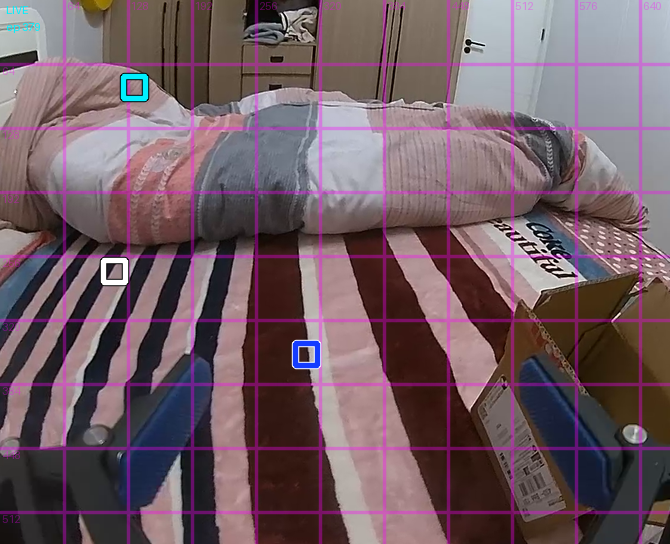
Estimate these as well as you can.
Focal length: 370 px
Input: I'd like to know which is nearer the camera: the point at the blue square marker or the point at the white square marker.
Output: point at the blue square marker
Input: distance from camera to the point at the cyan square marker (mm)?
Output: 800
